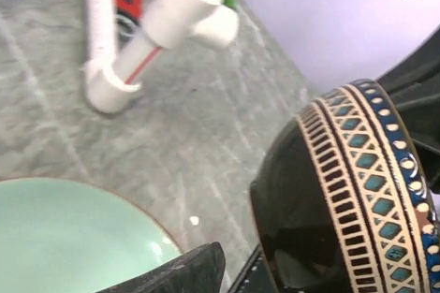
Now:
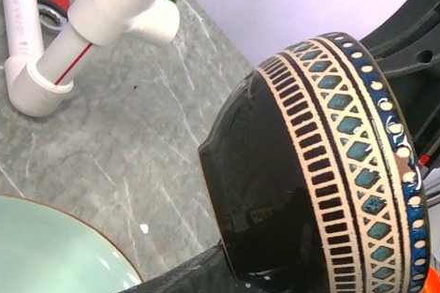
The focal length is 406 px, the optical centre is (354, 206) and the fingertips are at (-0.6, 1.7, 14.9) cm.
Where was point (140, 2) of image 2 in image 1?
[204, 9]
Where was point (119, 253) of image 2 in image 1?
[172, 240]
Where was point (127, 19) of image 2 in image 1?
[192, 24]
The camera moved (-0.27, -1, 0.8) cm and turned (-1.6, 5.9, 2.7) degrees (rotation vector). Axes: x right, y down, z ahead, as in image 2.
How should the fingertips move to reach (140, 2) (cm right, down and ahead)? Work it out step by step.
In image 1: (204, 9)
Lens distortion: small
Corrected for the turn = (204, 9) rotated by (1.6, -5.9, -2.7) degrees = (142, -6)
Disparity in y = -6 − 2 = -8 px, too small to triangulate
Depth by eye ≈ 27.8 cm
Right of the camera ≈ -14.9 cm
Down from the camera ≈ -14.2 cm
Offset = (right, down, depth) − fingertips = (-14.9, -14.2, 27.8) − (-0.6, 1.7, 14.9) = (-14.3, -15.9, 12.9) cm
Is that point where the fingertips would close? no
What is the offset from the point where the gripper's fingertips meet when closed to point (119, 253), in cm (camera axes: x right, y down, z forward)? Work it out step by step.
In image 1: (172, 240)
Lens distortion: small
Corrected for the turn = (172, 240) rotated by (1.6, -5.9, -2.7) degrees = (121, 240)
Disparity in y = 240 − 253 = -13 px
Pixels from centre = 240 − 206 = 34 px
Depth = (focal length × move down − pixels from centre × move ahead) / disparity = (406 × (-1) − 34 × 0.8) / (-13) = (-406 − 27.2) / (-13) = -433.2 / (-13) = 33.3 cm
Right of the camera ≈ -19.5 cm
Down from the camera ≈ 3.9 cm
Offset = (right, down, depth) − fingertips = (-19.5, 3.9, 33.3) − (-0.6, 1.7, 14.9) = (-18.9, 2.2, 18.4) cm
Is that point where the fingertips would close? no
